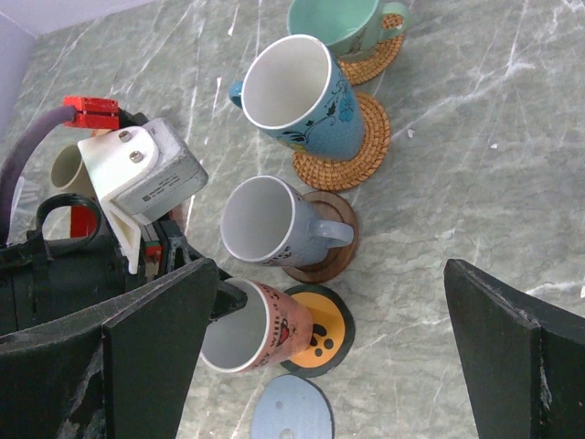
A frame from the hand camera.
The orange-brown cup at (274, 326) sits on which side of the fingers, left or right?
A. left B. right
A. left
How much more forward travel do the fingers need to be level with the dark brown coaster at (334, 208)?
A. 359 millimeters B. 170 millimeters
B. 170 millimeters
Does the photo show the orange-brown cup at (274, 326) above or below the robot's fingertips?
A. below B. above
A. below
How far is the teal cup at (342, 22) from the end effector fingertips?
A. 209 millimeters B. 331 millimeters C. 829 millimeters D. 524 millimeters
B. 331 millimeters
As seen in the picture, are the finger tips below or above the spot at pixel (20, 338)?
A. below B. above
B. above
